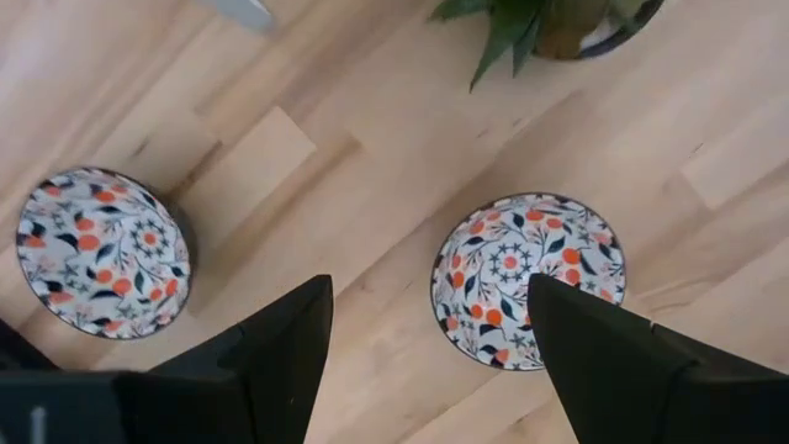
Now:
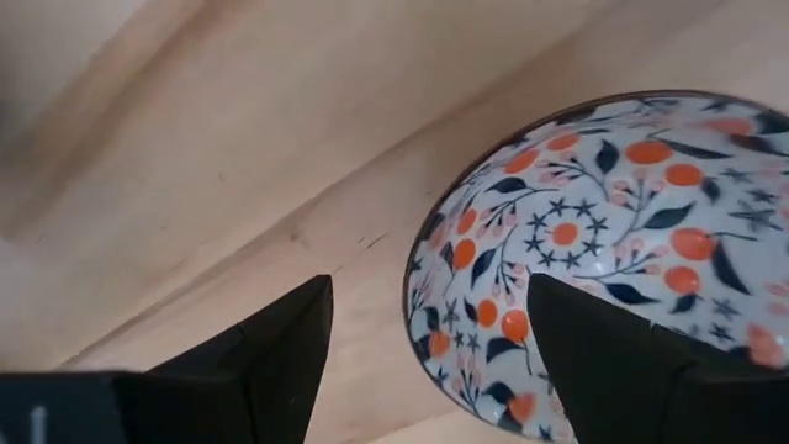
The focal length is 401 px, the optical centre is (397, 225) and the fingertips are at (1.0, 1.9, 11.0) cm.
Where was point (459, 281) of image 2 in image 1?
[458, 294]
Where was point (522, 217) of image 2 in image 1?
[485, 257]
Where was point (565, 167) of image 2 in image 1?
[500, 227]
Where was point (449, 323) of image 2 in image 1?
[456, 315]
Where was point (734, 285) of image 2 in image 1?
[591, 272]
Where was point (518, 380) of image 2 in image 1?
[499, 343]
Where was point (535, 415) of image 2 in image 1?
[510, 358]
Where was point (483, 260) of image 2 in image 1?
[469, 283]
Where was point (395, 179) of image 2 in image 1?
[413, 248]
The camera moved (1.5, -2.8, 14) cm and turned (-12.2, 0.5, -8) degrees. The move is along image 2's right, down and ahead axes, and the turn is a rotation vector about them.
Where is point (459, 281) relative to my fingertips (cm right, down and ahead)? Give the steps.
Match in image 1: (458, 294)
Lens distortion: small
Without the rotation = (458, 294) rotated by (12.2, -0.5, 8) degrees = (449, 216)
Shift in y = 216 - 281 = -65 px
Pixels from centre = 216 - 225 = -9 px
Depth = (focal length · move down - pixels from centre · move ahead) / shift = (401 · (-2.8) - (-9) · 14) / (-65) = (-1122.8 - (-126)) / (-65) = -996.8 / (-65) = 15.3 cm
Right of the camera = (x - centre x) · depth / focal length = (459 - 397) · 15.3 / 401 = 2.4 cm
Down from the camera = (y - centre y) · depth / focal length = (281 - 225) · 15.3 / 401 = 2.1 cm
Offset = (right, down, depth) - fingertips = (2.4, 2.1, 15.3) - (1.0, 1.9, 11.0) = (1.4, 0.2, 4.3) cm
Would the fingertips close on that exact spot? no
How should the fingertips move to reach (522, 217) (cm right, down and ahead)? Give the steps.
Match in image 1: (485, 257)
Lens distortion: small
Without the rotation = (485, 257) rotated by (12.2, -0.5, 8) degrees = (482, 183)
Shift in x = 482 - 522 = -40 px
Pixels from centre = 482 - 397 = 85 px
Depth = (focal length · move right - pixels from centre · move ahead) / shift = (401 · 1.5 - 85 · 14) / (-40) = (601.5 - 1190) / (-40) = -588.5 / (-40) = 14.7 cm
Right of the camera = (x - centre x) · depth / focal length = (522 - 397) · 14.7 / 401 = 4.6 cm
Down from the camera = (y - centre y) · depth / focal length = (217 - 225) · 14.7 / 401 = -0.3 cm
Offset = (right, down, depth) - fingertips = (4.6, -0.3, 14.7) - (1.0, 1.9, 11.0) = (3.6, -2.2, 3.7) cm
Would the fingertips close on that exact spot? no
